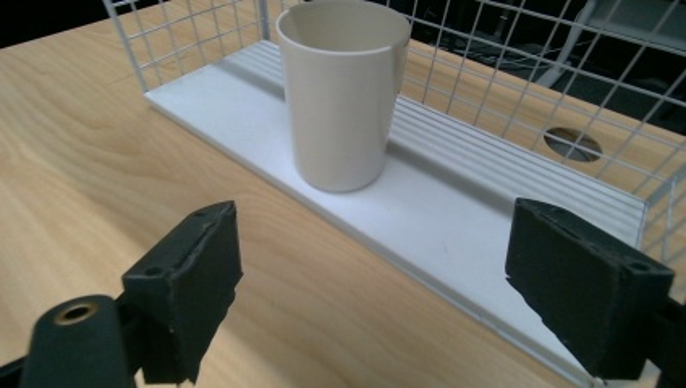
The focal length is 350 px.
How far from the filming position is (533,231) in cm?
8.0

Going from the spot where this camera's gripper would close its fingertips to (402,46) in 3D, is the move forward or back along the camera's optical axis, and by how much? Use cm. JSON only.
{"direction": "forward", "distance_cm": 6.2}

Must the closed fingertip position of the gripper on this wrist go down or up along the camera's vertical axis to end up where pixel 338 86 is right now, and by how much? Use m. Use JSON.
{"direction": "up", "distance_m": 0.060}

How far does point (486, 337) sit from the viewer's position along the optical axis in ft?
0.648

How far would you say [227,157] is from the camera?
0.289m

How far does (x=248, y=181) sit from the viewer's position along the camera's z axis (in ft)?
0.889

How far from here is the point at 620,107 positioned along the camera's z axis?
5.356 feet

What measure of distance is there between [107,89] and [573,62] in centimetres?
205.0

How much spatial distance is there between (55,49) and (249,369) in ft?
1.436

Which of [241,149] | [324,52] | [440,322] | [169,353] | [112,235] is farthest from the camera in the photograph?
[241,149]

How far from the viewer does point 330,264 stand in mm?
225

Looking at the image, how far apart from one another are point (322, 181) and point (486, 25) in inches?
85.63

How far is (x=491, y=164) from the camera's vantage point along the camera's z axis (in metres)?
0.272

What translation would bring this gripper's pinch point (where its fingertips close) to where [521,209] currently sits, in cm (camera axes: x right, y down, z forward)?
(3.4, -0.3, -2.9)

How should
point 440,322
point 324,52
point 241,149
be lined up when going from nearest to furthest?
point 324,52 → point 440,322 → point 241,149

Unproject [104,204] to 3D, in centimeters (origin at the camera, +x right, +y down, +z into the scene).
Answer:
(-17.1, 0.8, 25.1)

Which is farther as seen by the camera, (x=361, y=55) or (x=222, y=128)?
(x=222, y=128)

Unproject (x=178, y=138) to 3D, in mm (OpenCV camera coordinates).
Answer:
(-141, -48, 303)

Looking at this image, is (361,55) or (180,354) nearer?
(180,354)

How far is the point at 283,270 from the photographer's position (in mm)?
221

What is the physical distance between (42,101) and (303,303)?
327 mm

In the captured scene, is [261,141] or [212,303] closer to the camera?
[212,303]

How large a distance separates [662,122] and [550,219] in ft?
6.521

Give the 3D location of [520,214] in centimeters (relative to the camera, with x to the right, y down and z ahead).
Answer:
(4.3, 0.5, 8.4)

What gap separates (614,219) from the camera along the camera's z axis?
239mm

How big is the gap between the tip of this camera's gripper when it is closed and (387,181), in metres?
0.144

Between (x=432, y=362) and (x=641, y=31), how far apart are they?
1.700 metres
